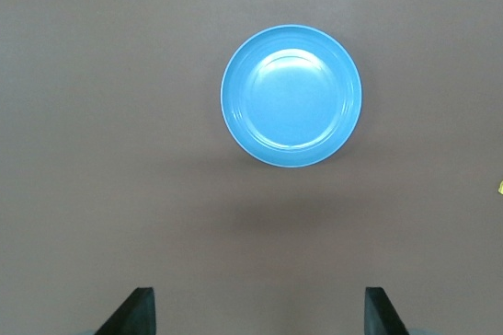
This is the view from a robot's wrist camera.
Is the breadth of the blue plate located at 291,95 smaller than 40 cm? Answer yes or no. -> Yes
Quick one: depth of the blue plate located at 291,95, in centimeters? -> 51.6 cm
